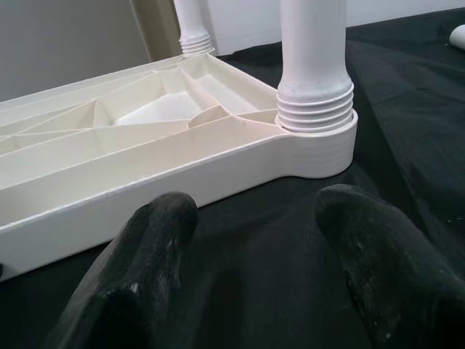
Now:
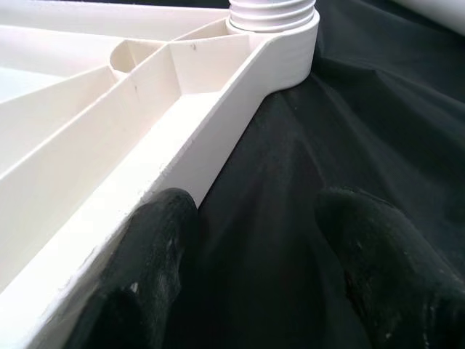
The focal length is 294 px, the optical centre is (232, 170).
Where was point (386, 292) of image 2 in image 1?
on the gripper
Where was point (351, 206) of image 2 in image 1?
on the gripper
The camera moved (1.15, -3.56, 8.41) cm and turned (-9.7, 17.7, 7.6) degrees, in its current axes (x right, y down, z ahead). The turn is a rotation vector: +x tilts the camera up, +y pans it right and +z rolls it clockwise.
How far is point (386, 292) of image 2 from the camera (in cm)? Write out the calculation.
Match in image 1: it moves with the camera, so can't triangulate
Depth by eye ≈ 6.3 cm
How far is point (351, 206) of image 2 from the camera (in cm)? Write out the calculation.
Match in image 1: it moves with the camera, so can't triangulate
Depth by eye ≈ 8.0 cm
